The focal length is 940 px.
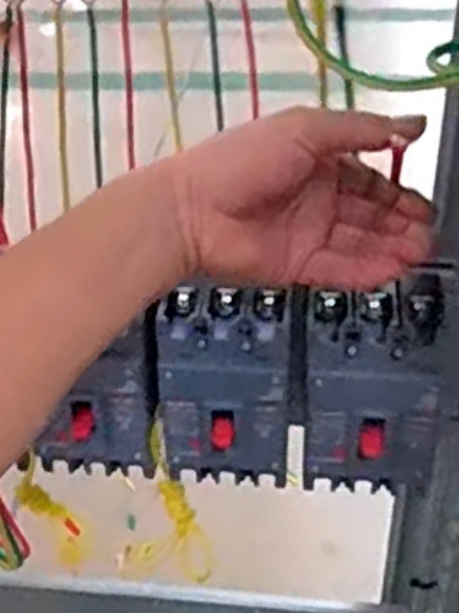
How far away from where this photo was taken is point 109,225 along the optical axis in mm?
437

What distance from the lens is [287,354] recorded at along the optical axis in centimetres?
53.3

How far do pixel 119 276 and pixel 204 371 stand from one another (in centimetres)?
12.1

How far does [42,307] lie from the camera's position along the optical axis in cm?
40.6

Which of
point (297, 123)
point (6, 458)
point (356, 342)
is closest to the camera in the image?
point (6, 458)

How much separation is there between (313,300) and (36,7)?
257mm

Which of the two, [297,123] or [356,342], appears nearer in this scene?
[297,123]

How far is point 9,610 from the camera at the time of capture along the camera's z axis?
4.486 feet

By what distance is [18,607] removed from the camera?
1.370m

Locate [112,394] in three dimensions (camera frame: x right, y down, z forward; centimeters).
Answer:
(-6.9, 5.2, 54.4)

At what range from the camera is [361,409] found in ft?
1.744

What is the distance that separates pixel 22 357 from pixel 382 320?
0.223m

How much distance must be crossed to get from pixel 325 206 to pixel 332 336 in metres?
0.074

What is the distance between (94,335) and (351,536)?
1.236m

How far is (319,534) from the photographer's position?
157.6 cm

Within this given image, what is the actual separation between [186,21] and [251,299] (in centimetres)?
20.4

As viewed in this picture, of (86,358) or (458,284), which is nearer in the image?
(86,358)

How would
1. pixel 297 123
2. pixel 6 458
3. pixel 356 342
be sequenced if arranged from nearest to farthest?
pixel 6 458, pixel 297 123, pixel 356 342

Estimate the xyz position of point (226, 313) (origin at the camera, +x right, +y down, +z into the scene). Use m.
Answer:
(-0.002, 0.004, 0.537)

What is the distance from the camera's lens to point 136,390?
0.545 metres

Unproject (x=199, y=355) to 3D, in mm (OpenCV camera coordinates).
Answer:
(-18, 28, 534)

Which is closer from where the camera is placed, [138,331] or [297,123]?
[297,123]

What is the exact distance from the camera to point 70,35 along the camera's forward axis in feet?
1.976
